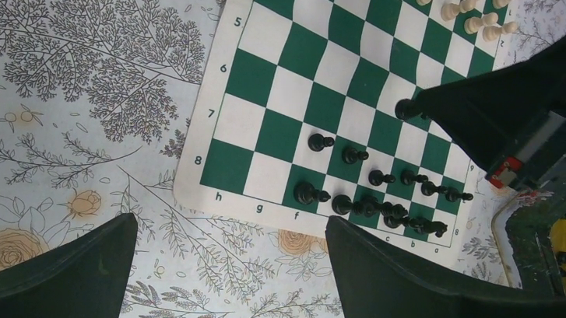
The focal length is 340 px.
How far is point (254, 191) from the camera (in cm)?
27.7
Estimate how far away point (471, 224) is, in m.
0.385
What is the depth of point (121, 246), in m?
0.129
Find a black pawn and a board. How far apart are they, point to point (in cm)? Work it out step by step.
Black pawn: pixel (319, 142), depth ≈ 29.0 cm
Board: pixel (324, 53), depth ≈ 29.1 cm
Offset across the image ≈ 7.9 cm
Depth offset = 29.1 − 29.0 = 0.1 cm
Distance = √(offset across the image² + depth offset²) = √(7.9² + 0.1²) = 7.9 cm
